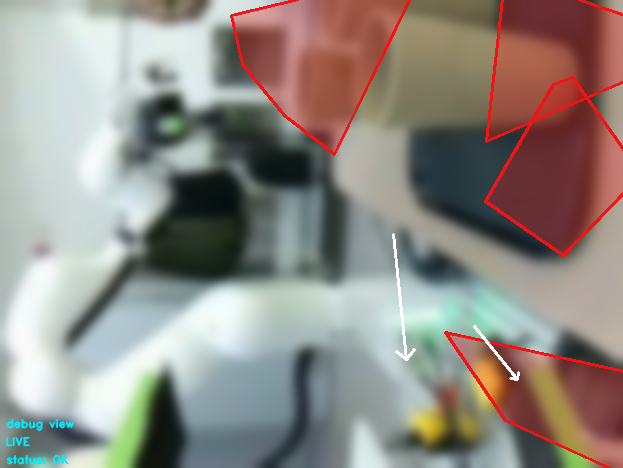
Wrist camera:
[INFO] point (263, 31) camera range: 13.6 ft
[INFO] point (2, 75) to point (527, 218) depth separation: 11.3 ft
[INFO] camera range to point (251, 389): 14.6 ft
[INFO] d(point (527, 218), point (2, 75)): 14.2 ft
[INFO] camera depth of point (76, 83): 13.4 ft
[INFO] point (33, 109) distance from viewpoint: 13.3 ft
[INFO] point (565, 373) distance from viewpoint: 2.2 ft
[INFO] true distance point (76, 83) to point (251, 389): 8.2 ft
